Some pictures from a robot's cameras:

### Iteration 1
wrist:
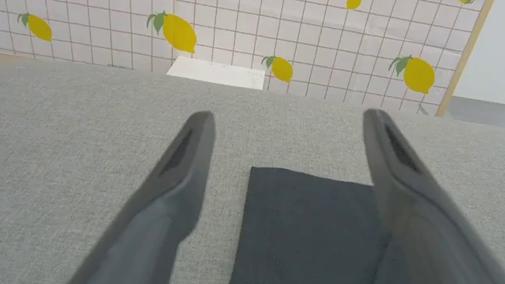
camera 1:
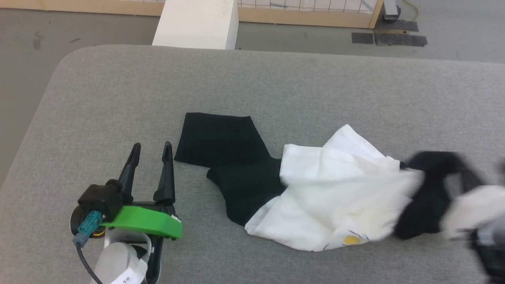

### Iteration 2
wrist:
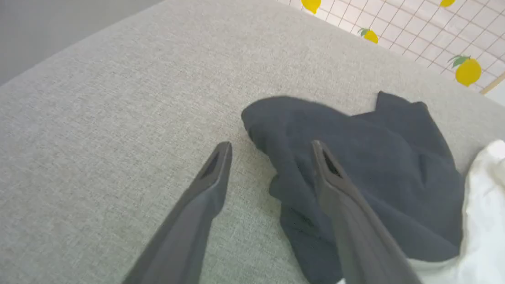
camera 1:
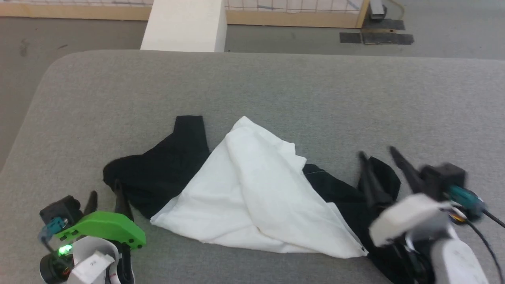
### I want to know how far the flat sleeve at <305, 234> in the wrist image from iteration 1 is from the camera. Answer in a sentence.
The distance from the camera to the flat sleeve at <305, 234> in the wrist image from iteration 1 is 0.251 m.

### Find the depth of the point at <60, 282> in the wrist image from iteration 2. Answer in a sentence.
From where the picture was taken, the point at <60, 282> in the wrist image from iteration 2 is about 0.120 m away.

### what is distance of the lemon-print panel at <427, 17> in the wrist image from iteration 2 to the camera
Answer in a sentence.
The camera sees the lemon-print panel at <427, 17> in the wrist image from iteration 2 at a depth of 0.632 m.

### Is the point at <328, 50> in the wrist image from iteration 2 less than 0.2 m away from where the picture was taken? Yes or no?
No.

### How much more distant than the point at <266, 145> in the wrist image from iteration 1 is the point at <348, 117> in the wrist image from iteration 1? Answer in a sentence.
Relative to the camera, the point at <348, 117> in the wrist image from iteration 1 is deeper than the point at <266, 145> in the wrist image from iteration 1 by 0.064 m.

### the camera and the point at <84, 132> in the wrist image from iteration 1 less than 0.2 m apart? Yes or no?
No.

